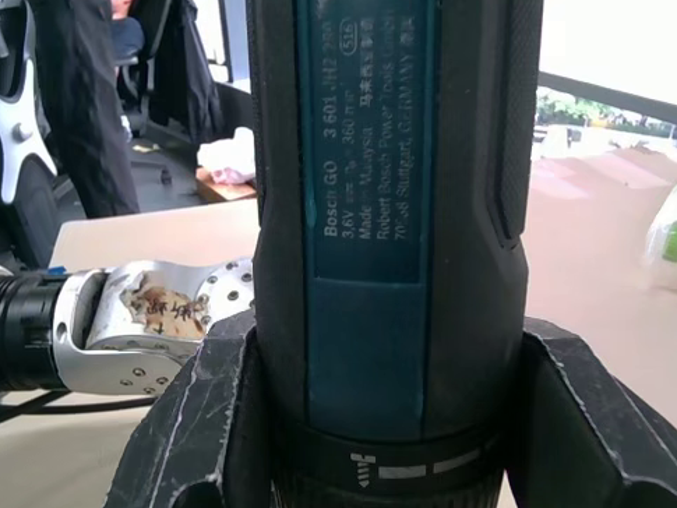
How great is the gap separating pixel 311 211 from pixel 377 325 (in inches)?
0.61

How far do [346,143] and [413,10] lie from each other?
0.051 ft

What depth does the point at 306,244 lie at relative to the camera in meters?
0.065

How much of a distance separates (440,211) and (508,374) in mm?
27

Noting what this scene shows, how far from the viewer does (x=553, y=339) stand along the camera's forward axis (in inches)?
2.92

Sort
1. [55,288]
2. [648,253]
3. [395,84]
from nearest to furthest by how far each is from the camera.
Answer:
[395,84] → [55,288] → [648,253]

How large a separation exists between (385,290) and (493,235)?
0.046 ft

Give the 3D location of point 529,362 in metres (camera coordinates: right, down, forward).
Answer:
(0.027, 0.015, 0.075)

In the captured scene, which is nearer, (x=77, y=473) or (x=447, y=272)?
(x=447, y=272)

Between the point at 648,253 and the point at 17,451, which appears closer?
the point at 17,451

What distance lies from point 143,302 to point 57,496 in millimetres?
134

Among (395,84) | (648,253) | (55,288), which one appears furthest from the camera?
(648,253)

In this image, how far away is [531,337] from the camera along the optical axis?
7.6 cm

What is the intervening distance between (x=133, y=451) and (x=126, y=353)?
18.6 cm

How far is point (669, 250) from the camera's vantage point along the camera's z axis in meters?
0.439

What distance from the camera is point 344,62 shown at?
0.060 metres

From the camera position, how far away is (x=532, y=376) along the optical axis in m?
0.074

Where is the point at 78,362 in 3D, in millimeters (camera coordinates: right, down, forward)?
(-113, 47, 236)

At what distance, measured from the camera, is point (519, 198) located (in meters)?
0.065

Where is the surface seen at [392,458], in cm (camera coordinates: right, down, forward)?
(0.7, 2.6, 7.0)

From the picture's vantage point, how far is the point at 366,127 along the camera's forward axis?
2.38 inches

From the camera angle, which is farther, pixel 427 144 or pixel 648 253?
pixel 648 253

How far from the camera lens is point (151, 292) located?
0.243m
